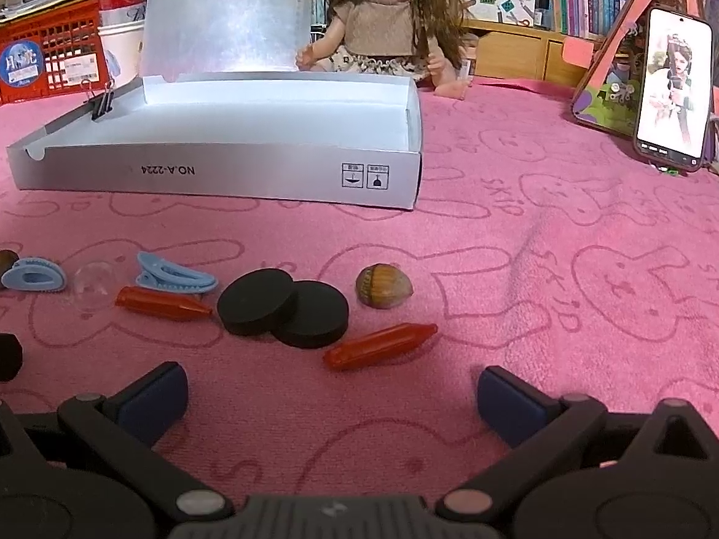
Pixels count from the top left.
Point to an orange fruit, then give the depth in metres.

not in this picture

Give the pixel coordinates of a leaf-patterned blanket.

not visible

